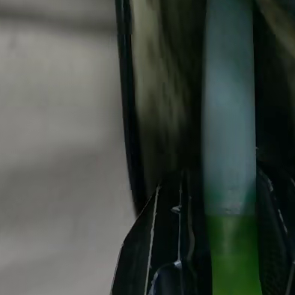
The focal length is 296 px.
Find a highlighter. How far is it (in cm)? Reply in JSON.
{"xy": [227, 150], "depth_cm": 8.0}
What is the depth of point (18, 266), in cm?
10.2
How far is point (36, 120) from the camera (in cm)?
10.3
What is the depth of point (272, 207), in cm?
6.8
